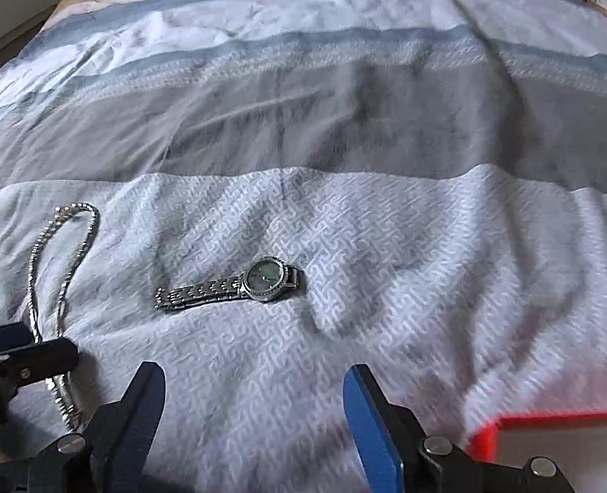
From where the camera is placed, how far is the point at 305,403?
0.14 meters

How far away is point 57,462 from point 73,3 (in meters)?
1.59

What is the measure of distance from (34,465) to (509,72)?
1.311 feet

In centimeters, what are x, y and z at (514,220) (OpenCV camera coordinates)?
(11.0, -1.5, 17.6)

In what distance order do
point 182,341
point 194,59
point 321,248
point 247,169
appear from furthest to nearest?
point 194,59
point 247,169
point 321,248
point 182,341

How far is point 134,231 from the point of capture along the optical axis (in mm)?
222

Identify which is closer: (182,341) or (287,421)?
(287,421)

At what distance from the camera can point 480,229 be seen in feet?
0.57

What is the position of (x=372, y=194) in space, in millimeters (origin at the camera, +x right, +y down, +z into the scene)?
(38, -28, 205)

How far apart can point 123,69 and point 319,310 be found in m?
0.46

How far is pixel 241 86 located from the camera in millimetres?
322

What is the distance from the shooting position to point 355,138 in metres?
0.24

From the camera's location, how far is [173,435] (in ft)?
0.45

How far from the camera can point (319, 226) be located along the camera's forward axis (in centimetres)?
19.8

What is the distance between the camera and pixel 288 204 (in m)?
0.21

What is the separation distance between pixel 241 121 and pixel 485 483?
27.2 centimetres

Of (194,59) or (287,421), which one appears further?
(194,59)

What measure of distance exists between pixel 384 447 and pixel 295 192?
159mm

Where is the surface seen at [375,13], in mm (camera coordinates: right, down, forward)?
(104, -305, 426)

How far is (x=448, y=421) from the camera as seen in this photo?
129 millimetres

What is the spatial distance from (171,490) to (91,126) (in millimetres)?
351

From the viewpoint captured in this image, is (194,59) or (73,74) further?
(73,74)

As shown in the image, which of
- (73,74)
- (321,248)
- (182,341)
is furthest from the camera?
(73,74)
